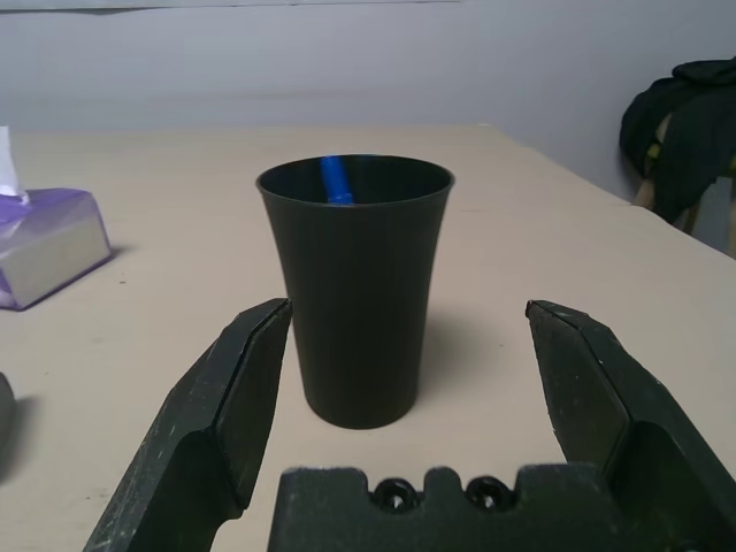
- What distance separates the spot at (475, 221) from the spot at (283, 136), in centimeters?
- roughly 61.7 cm
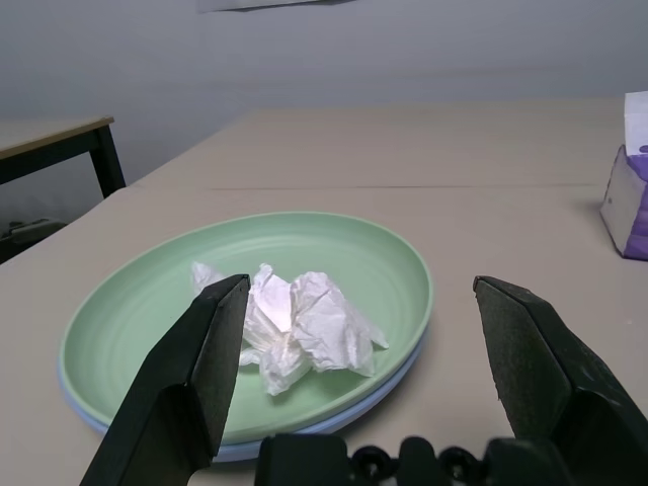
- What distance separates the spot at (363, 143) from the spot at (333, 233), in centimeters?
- roughly 38.2 cm
